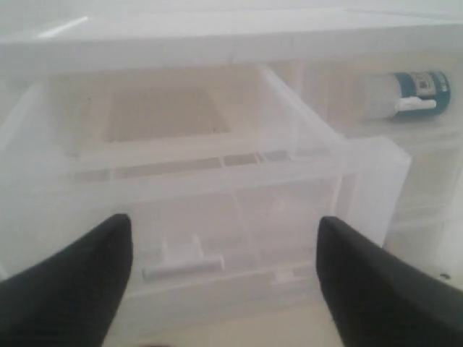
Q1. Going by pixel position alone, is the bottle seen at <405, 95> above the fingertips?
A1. Yes.

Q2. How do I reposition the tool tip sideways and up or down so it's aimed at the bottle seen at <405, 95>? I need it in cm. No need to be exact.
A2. Right: 13 centimetres, then up: 2 centimetres.

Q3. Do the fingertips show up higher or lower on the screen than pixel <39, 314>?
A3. Higher.

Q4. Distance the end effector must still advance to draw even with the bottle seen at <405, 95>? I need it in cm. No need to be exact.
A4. 18 centimetres.

